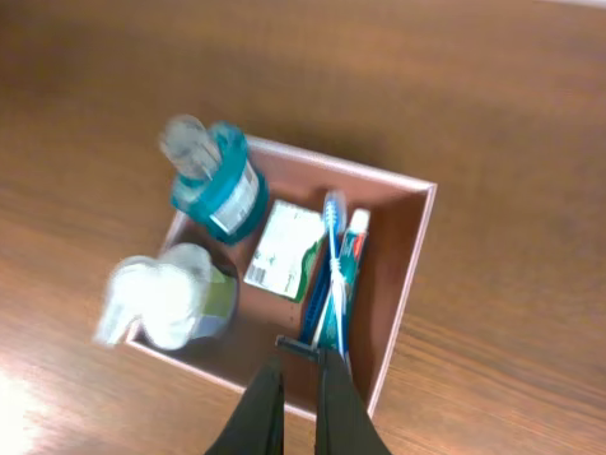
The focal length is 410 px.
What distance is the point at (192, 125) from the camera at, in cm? Somewhere near 26.6 centimetres.
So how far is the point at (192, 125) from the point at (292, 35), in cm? 28.0 centimetres or so.
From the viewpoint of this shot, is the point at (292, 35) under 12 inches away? No.
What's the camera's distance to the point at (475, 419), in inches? I'd say 14.2 inches.
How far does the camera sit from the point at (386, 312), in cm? It's 33.0 centimetres away.
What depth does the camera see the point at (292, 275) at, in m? 0.377 metres, roughly.
